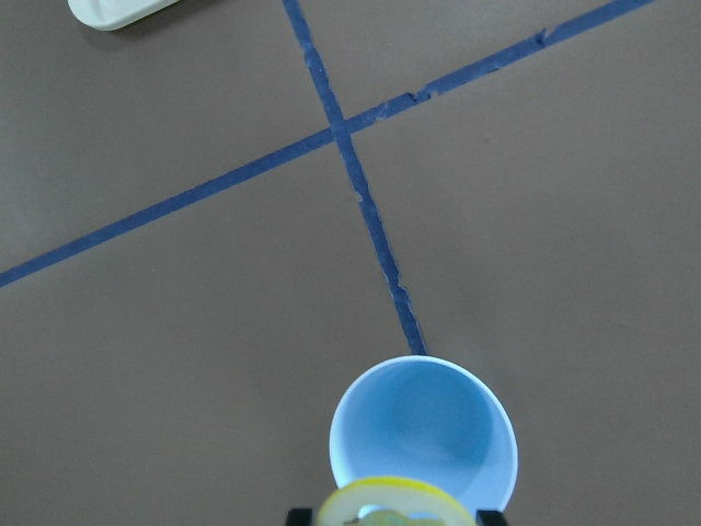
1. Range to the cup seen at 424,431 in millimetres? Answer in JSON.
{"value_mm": 284}
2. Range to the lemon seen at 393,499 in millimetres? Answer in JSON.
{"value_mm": 147}
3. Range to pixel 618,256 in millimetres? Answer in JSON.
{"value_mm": 275}
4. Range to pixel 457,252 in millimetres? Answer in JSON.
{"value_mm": 294}
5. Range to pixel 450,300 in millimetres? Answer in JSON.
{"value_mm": 293}
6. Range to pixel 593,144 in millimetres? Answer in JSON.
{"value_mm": 283}
